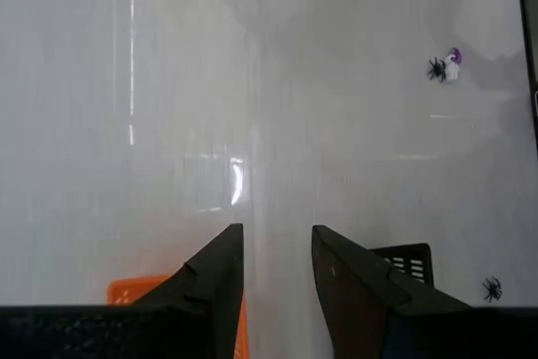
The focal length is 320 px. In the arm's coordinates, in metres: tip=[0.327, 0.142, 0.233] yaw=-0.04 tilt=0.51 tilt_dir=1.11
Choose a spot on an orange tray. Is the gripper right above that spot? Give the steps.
Orange tray: pixel (139, 284)
Going straight down, the gripper lands at: (211, 226)
Error right in the image ≈ -0.064 m
Error up in the image ≈ -0.047 m
Image right, in the arm's axes = (cos(yaw), sin(yaw)) = (cos(-0.04), sin(-0.04)) = (0.999, -0.040)
Image up, in the arm's axes = (-sin(yaw), cos(yaw)) = (0.040, 0.999)
Move = error right * image right + error up * image up = -0.064 * (0.999, -0.040) + (-0.047) * (0.040, 0.999) = (-0.066, -0.044) m
Goal = tip + move = (0.327, 0.142) + (-0.066, -0.044) = (0.261, 0.098) m
Distance to move = sqrt((-0.066)^2 + (-0.044)^2) = 0.079 m
Lined up (within 0.02 m)? 0.079 >= 0.02, so no
